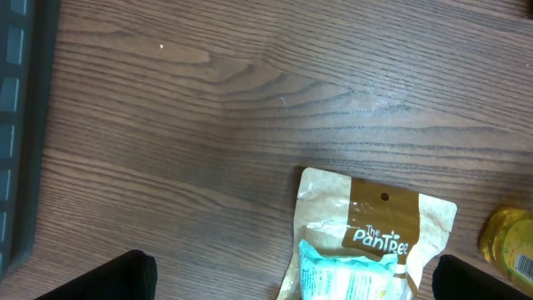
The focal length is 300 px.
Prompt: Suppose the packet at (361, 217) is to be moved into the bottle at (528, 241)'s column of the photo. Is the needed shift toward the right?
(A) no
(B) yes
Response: B

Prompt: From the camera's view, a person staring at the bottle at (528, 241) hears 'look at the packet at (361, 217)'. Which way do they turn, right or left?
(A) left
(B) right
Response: A

